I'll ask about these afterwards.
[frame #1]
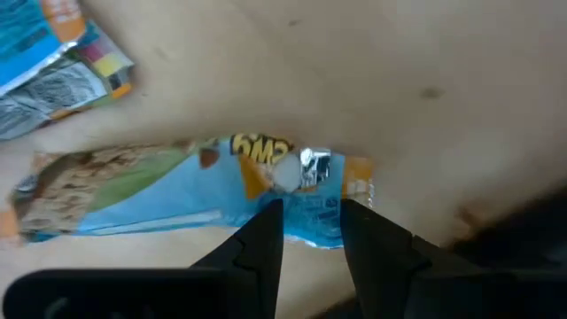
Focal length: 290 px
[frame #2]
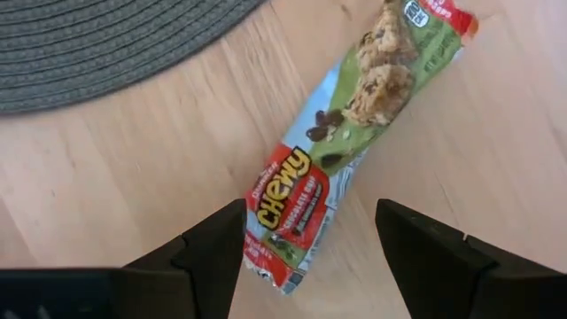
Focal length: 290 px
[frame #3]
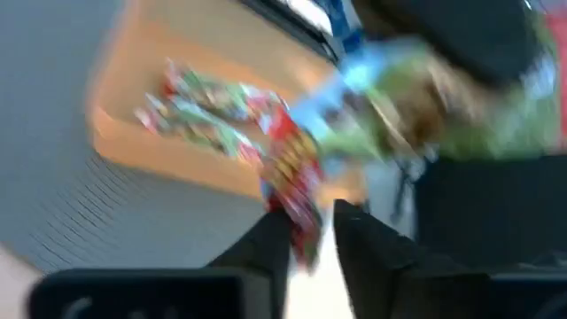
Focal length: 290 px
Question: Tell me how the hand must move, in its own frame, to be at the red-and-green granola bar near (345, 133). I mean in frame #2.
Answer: 1.1 cm right / 2.9 cm up / 0.5 cm forward.

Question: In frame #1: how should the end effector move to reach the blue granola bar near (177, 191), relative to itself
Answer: 4.6 cm left / 1.3 cm up / 1.0 cm back.

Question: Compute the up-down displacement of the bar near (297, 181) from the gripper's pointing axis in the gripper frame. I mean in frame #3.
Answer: 1.4 cm up.

